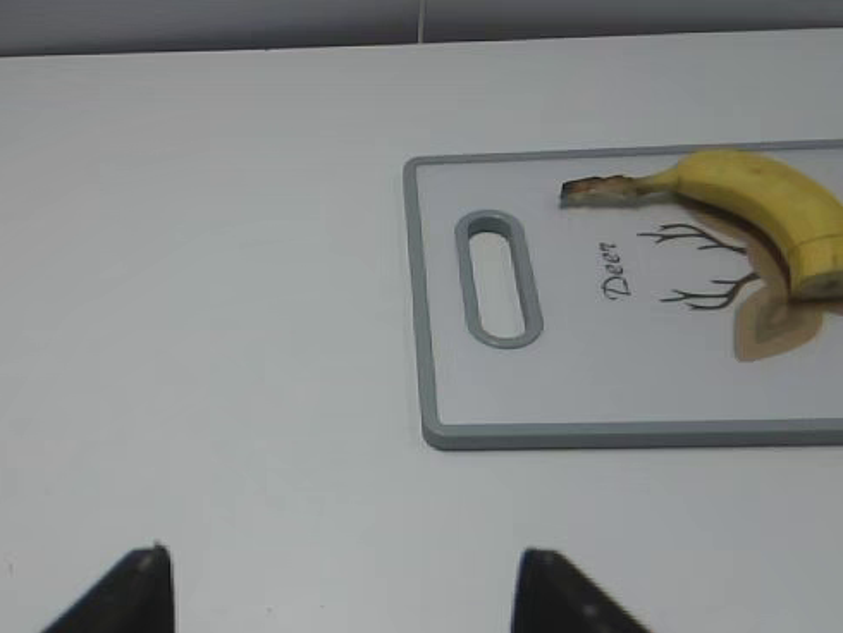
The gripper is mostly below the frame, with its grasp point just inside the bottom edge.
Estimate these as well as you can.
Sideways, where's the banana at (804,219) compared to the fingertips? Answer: Right by 247 millimeters
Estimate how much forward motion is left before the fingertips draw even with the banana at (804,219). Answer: 349 millimeters
